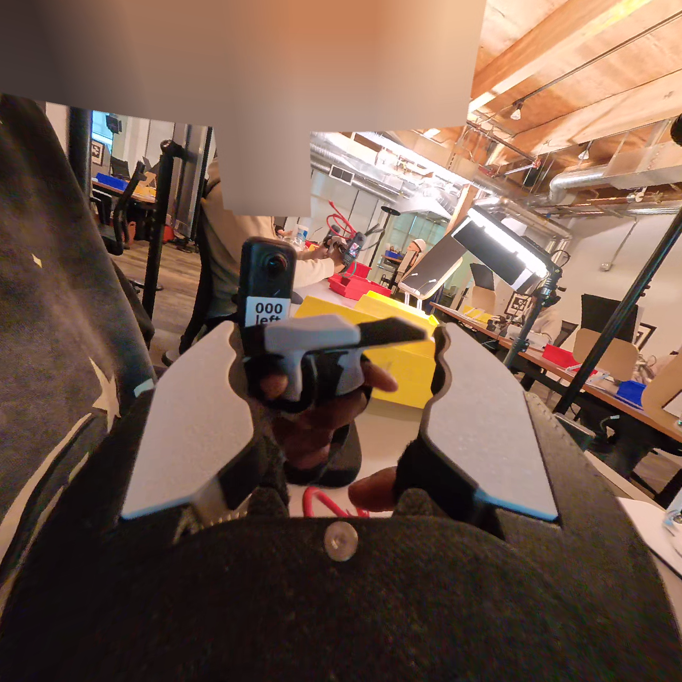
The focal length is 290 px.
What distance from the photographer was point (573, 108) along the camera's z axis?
141.61 inches

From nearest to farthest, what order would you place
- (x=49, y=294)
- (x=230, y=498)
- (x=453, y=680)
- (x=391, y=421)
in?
1. (x=453, y=680)
2. (x=230, y=498)
3. (x=49, y=294)
4. (x=391, y=421)

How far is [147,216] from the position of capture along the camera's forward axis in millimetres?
3490

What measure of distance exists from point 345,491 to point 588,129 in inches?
193.14

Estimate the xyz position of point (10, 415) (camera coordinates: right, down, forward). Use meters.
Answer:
(-0.152, 0.034, 0.135)

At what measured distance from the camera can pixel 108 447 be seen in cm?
6.9

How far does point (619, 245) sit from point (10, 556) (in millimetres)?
6440

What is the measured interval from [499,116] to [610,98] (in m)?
1.342

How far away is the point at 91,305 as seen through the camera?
8.16 inches

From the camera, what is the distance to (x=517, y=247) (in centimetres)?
81.8

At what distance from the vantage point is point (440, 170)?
4663mm

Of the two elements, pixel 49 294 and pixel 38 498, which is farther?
pixel 49 294

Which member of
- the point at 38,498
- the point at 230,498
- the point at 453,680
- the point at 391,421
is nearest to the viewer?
the point at 453,680

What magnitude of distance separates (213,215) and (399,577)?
1092mm

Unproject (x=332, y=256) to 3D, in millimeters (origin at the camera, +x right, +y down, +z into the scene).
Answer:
(-35, -320, 1113)

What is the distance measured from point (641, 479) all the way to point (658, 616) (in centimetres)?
309.5

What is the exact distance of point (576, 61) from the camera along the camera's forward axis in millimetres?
2959

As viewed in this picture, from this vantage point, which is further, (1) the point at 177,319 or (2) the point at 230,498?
(1) the point at 177,319

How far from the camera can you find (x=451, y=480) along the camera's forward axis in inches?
2.61

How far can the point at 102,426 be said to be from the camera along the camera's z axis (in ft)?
0.617

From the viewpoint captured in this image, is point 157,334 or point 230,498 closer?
point 230,498

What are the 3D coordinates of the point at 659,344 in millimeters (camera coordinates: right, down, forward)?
(4065, 39, 3753)

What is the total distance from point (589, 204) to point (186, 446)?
5.692 metres
